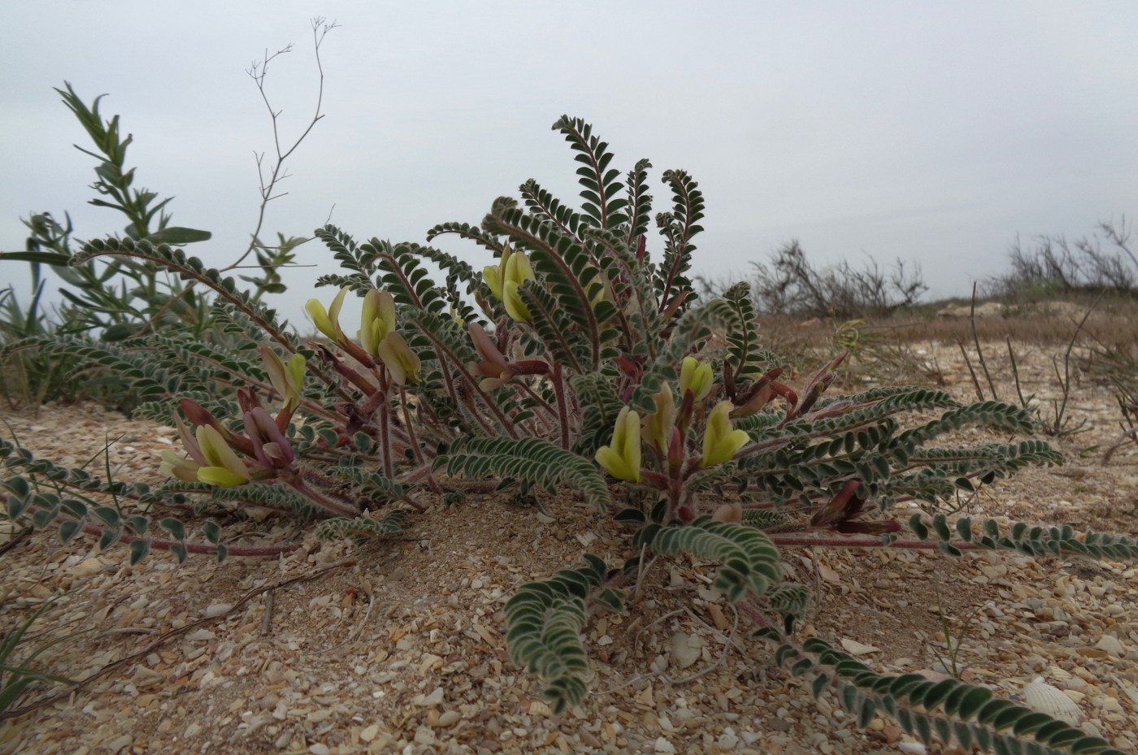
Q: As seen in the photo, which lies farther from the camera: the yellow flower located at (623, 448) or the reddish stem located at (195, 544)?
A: The reddish stem lies farther out.
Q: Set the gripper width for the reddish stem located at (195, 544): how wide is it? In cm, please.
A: It's about 0.3 centimetres across.
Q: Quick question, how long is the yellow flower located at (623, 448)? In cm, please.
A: 2.1 centimetres.
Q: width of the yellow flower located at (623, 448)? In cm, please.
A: Looks like 1.2 centimetres.
